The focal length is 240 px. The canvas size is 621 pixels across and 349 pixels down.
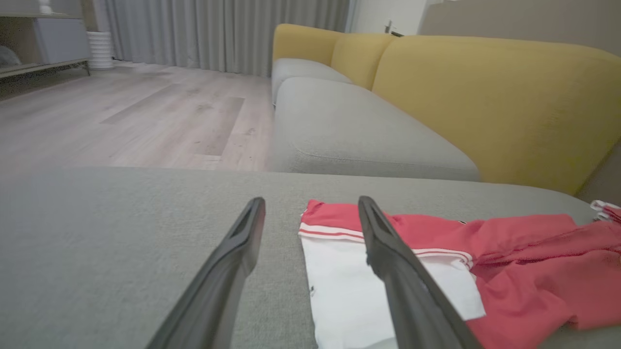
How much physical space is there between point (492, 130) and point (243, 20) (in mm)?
3274

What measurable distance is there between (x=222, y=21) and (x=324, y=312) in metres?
3.667

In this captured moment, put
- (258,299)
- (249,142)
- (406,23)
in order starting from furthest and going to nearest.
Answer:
(406,23), (249,142), (258,299)

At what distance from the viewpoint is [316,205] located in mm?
264

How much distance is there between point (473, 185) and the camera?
45.2 centimetres

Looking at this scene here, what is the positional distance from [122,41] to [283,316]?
4059mm

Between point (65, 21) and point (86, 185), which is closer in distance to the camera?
point (86, 185)

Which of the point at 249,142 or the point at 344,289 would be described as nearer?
the point at 344,289

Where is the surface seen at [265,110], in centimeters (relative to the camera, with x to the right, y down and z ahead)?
(-36.8, -61.3, 193.6)

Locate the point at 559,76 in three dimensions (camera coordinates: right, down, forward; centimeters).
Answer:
(59.8, -26.2, 53.3)

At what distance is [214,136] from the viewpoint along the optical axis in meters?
1.352

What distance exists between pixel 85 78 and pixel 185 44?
53.49 inches

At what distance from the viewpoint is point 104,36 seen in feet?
7.393

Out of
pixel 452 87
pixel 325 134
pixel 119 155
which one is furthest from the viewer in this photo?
pixel 119 155

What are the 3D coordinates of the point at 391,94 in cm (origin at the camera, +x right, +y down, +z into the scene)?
(43.5, -48.8, 126.9)

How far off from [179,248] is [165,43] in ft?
12.310

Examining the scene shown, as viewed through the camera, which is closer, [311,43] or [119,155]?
[119,155]

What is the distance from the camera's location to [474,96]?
0.748 metres

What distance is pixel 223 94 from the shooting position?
216.7cm

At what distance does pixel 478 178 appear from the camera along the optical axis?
0.644 m

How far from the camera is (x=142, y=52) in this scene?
9.708 feet

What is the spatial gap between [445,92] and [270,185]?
856 millimetres

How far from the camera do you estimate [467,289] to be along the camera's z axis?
17.7 centimetres
